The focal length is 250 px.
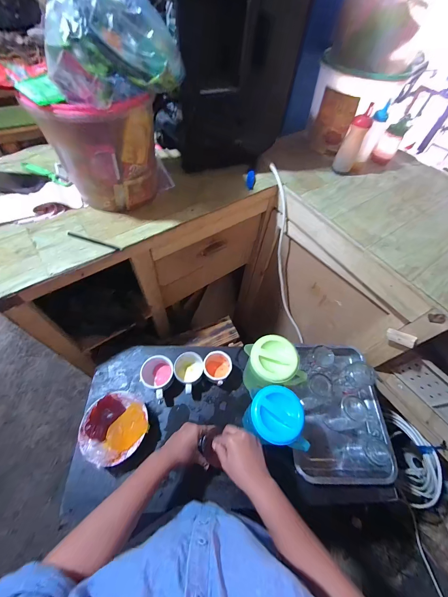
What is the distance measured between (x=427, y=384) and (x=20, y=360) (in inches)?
78.84

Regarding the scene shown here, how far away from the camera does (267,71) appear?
0.580 meters

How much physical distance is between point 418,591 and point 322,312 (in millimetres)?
1313

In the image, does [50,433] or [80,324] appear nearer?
[80,324]

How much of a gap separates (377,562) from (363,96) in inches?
74.07

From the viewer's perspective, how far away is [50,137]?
502 millimetres

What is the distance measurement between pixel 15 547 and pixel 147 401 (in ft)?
3.731

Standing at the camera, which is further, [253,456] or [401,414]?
[401,414]

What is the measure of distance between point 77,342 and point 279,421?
619mm

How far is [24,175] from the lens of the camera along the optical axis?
71.3 centimetres

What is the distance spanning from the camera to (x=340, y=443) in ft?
2.203

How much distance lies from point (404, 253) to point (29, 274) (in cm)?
89.1

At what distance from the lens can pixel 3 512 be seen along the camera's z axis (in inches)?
44.99

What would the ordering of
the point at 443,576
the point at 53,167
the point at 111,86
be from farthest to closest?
the point at 443,576, the point at 53,167, the point at 111,86

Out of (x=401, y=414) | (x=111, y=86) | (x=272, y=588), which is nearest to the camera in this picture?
(x=272, y=588)

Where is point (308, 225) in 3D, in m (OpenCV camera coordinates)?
(0.263, -0.224, 0.758)

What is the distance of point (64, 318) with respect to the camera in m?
0.688

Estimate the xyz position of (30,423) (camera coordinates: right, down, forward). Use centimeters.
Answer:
(-103.8, 67.7, 132.5)

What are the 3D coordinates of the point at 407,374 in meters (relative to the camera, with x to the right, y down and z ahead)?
(0.580, 0.241, 0.775)

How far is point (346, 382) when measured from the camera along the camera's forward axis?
678 mm

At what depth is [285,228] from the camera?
0.828m

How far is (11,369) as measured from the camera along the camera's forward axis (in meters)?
1.469

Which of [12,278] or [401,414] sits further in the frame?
[401,414]
